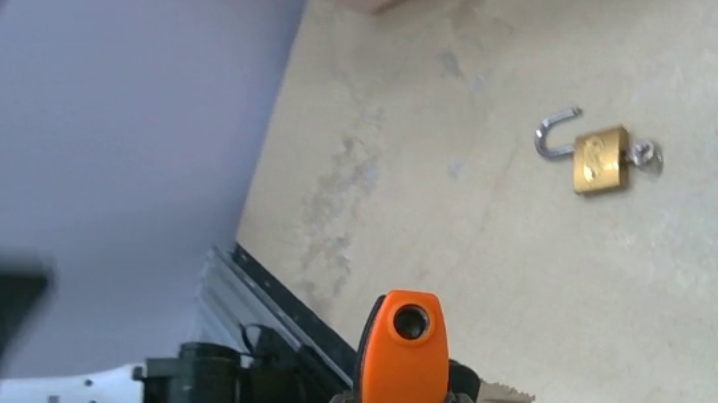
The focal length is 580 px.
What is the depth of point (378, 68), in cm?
54.5
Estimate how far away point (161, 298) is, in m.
0.742
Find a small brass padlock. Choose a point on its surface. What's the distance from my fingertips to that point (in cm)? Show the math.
Where the fingertips would meet: pixel (405, 386), depth ≈ 14.8 cm
Small brass padlock: pixel (603, 153), depth ≈ 34.4 cm
Forward = object depth − fingertip depth = 34.4 − 14.8 = 19.6 cm
Right of the fingertips ≈ 11.6 cm
Down from the fingertips ≈ -10.4 cm
Distance = √(forward² + right² + down²) = √(19.6² + 11.6² + (-10.4)²) = 25.0 cm
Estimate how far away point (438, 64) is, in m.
0.482
